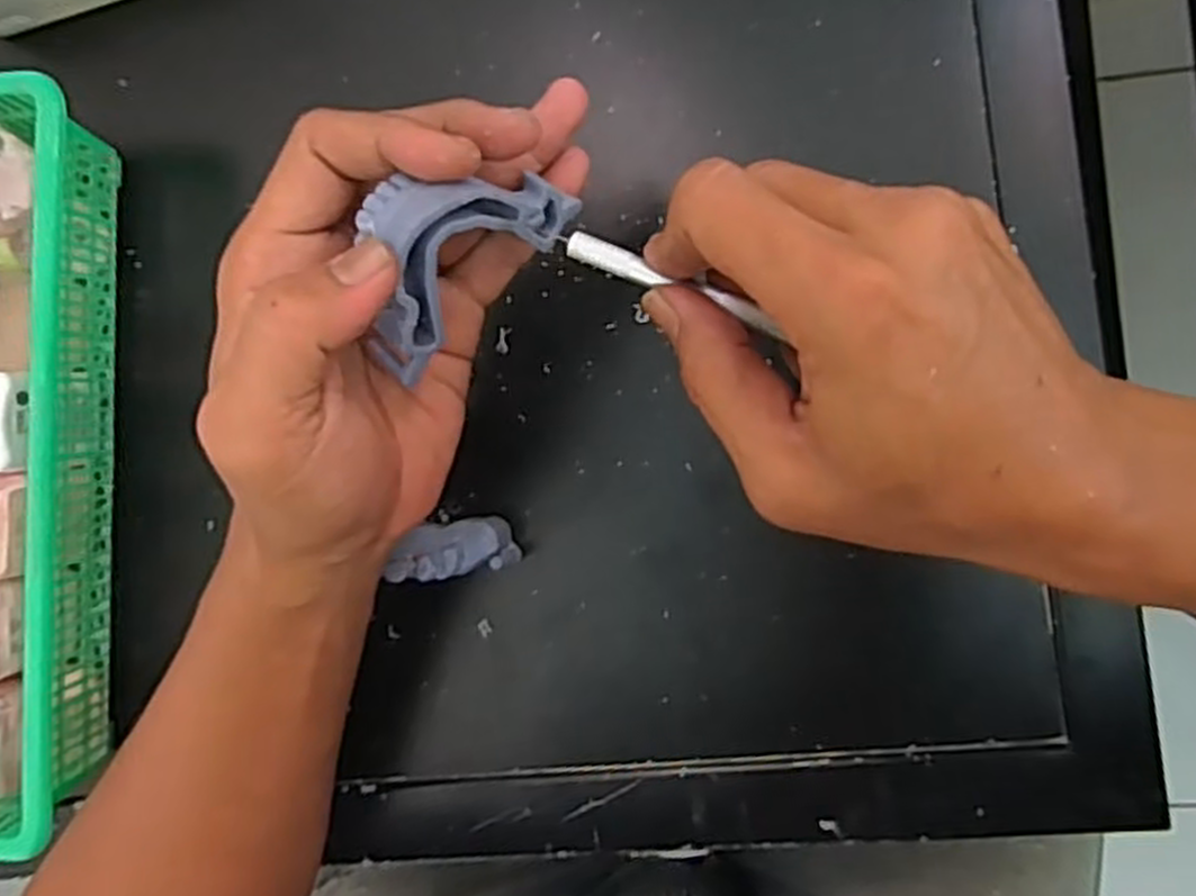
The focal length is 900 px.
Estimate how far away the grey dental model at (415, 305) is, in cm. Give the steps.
Edge pixels: (380, 363), (560, 191)
Real span ≈ 7.6 cm
Span in pixels = √((560 - 380)² + (363 - 191)²) = 249 px
Distance = focal length · real span / span in pixels = 900 · 7.6 / 249 = 27.5 cm
